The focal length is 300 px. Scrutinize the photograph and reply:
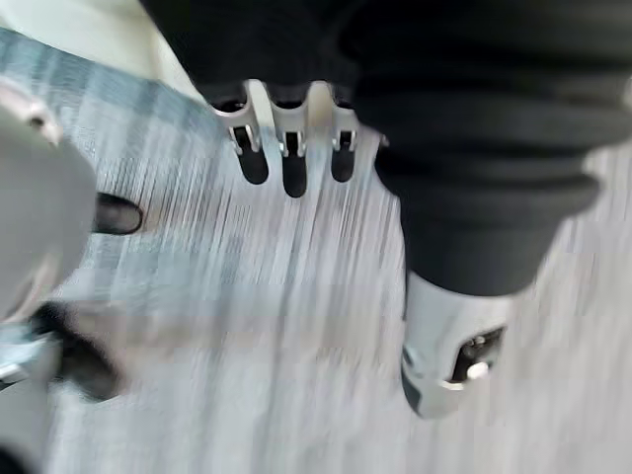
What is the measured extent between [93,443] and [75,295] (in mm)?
247

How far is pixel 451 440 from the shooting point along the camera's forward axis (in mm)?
757

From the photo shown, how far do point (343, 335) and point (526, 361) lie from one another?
2.004ft

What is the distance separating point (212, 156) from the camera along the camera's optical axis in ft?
1.94

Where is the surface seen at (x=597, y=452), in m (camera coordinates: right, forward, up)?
(0.955, 1.026, -0.722)

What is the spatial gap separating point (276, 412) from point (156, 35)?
63.2cm

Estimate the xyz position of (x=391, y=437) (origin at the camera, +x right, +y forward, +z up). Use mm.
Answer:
(157, 696, -446)

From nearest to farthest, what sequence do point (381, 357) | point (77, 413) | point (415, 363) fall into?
1. point (415, 363)
2. point (77, 413)
3. point (381, 357)

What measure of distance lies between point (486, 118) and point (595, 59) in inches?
0.78

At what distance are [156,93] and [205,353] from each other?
490 mm

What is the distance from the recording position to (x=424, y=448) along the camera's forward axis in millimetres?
727

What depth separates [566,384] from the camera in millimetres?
956

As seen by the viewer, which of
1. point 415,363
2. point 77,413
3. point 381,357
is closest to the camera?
point 415,363

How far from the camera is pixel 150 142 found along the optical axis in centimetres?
55.1

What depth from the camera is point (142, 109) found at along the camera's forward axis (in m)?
0.55

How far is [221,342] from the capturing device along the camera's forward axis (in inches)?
22.49

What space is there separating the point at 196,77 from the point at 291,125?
0.332 feet

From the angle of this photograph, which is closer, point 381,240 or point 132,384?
point 132,384

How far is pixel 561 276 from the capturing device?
970mm

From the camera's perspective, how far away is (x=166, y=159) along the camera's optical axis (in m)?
0.56

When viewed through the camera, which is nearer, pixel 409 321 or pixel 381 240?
pixel 409 321

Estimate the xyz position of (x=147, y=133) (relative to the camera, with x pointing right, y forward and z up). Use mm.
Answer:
(-321, 549, 204)

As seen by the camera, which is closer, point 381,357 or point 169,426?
point 169,426
